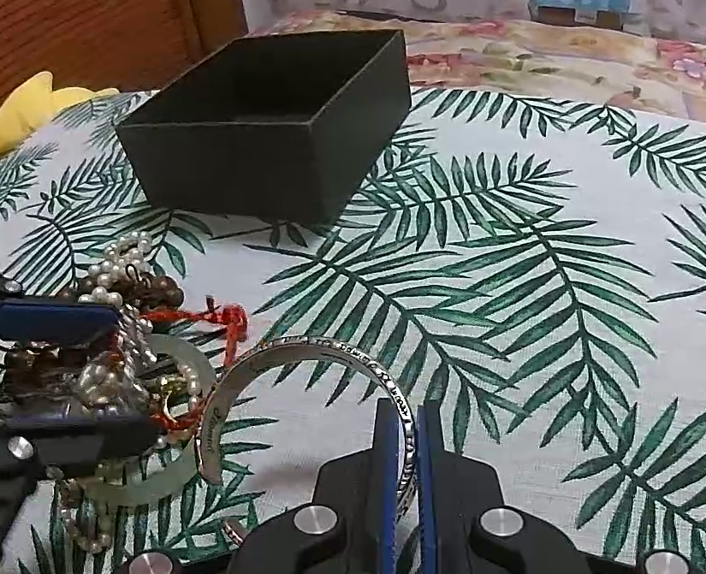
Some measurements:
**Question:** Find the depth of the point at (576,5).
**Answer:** Approx. 1.587 meters.

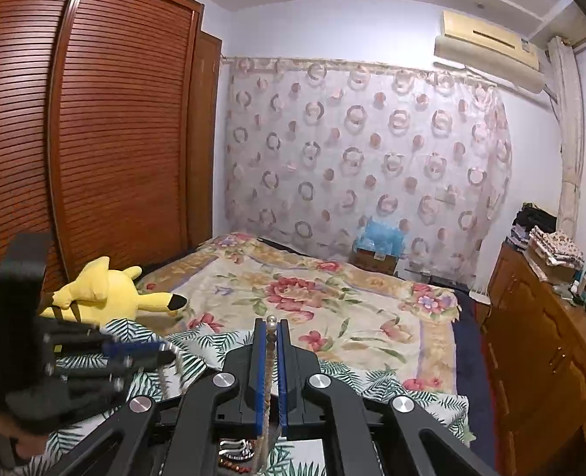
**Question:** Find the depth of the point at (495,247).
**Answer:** Approx. 1.638 meters.

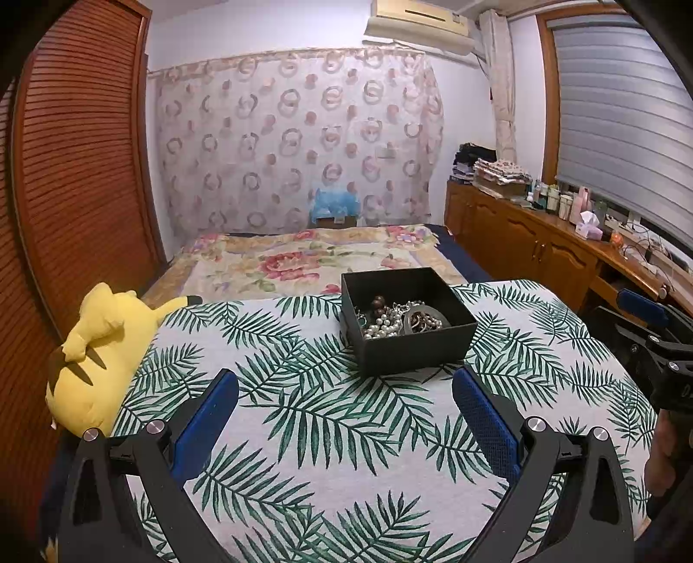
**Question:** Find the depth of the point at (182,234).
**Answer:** Approx. 1.958 meters.

